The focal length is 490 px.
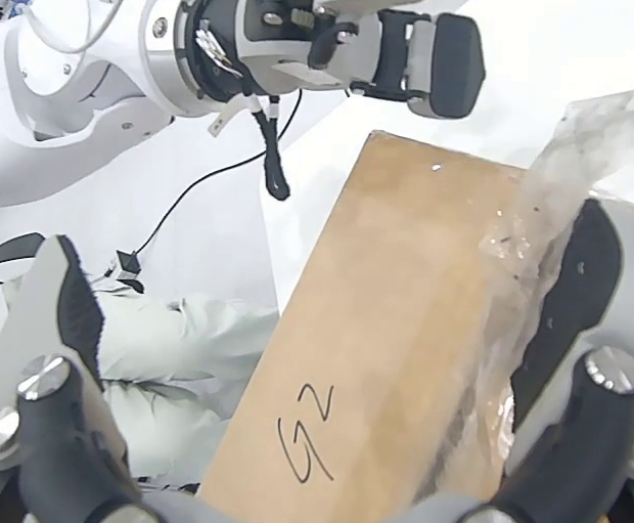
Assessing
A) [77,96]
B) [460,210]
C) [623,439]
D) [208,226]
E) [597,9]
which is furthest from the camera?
[208,226]

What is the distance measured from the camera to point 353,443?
0.749 ft

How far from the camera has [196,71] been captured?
253 millimetres

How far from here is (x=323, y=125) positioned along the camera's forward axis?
1.809 feet

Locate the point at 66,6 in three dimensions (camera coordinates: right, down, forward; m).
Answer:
(-0.146, -0.146, 0.264)

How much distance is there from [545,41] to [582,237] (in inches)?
14.55

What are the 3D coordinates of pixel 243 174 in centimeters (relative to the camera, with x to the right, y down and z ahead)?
(-26.2, -29.1, 161.5)

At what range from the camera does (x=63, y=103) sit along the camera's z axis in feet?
0.950

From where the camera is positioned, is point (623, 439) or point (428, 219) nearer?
point (623, 439)

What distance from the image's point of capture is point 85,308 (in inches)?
4.06

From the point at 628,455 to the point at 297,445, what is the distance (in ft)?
0.658

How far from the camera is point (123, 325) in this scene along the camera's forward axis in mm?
846

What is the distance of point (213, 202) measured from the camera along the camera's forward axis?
5.514ft

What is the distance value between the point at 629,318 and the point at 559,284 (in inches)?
0.70

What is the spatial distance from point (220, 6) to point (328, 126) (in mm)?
311

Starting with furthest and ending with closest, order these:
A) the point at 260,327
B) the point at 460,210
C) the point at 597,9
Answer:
the point at 260,327 > the point at 597,9 > the point at 460,210

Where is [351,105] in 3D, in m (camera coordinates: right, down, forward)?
(0.032, -0.173, 0.528)

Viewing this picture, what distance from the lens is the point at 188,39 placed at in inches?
9.68

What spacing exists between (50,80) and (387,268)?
0.225 meters

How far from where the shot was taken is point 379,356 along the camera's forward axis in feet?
0.754

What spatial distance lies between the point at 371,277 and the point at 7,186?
25.1cm

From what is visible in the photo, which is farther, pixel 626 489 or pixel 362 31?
pixel 362 31

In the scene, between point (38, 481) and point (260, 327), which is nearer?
point (38, 481)
